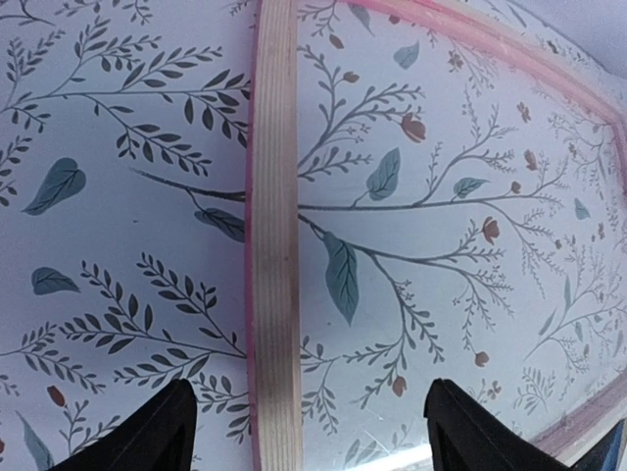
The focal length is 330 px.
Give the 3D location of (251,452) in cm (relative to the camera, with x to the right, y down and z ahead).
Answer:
(-2.5, 9.5, 12.1)

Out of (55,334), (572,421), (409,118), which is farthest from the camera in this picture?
(572,421)

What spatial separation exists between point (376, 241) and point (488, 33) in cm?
20.2

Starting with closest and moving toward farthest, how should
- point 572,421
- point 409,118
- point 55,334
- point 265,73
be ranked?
point 55,334 → point 265,73 → point 409,118 → point 572,421

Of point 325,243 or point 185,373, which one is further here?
point 325,243

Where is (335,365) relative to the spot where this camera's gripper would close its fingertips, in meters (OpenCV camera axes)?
(0.011, 0.007, 0.044)

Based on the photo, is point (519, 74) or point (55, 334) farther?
point (519, 74)

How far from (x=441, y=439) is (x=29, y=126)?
7.85 inches

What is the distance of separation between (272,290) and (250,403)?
0.162ft

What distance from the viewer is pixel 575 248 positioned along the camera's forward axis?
8.16 inches

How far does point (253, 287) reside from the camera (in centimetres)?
12.6

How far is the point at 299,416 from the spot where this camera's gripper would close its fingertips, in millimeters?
43

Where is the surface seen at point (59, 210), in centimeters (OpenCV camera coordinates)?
(-10.3, -0.8, 11.0)

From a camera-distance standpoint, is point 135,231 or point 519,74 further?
point 519,74

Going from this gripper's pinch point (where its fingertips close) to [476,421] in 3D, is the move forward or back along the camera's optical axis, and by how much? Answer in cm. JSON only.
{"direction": "back", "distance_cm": 2.9}

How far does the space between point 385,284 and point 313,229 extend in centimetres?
4.2

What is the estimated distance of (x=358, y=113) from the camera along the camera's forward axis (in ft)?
0.517

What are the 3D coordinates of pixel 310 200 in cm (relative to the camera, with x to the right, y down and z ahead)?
(0.0, -1.3, 14.4)

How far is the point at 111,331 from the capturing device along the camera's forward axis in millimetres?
112

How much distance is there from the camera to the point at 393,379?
145 mm

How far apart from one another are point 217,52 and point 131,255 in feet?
0.328

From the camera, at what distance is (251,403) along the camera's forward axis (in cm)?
12.4

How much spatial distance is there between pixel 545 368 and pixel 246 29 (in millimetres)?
281

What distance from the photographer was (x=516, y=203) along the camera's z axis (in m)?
0.187

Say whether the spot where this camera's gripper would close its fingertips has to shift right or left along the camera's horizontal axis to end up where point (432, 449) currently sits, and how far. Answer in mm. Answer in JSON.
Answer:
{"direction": "right", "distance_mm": 38}

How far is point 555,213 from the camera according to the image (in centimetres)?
20.2

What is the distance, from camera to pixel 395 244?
0.154 meters
